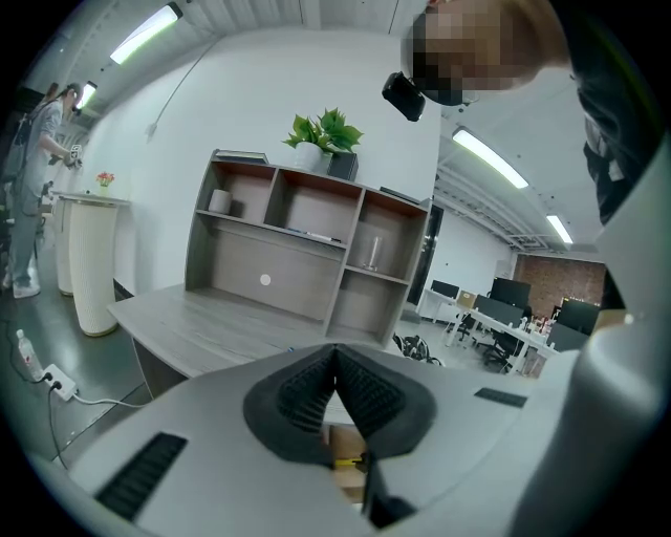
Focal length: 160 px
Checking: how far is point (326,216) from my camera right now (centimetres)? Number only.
62.4
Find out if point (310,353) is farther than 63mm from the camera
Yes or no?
yes
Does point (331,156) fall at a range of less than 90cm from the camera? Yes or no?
yes
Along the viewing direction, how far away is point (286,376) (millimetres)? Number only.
64
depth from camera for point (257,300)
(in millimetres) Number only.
660
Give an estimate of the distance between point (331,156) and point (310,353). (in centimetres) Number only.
61.2
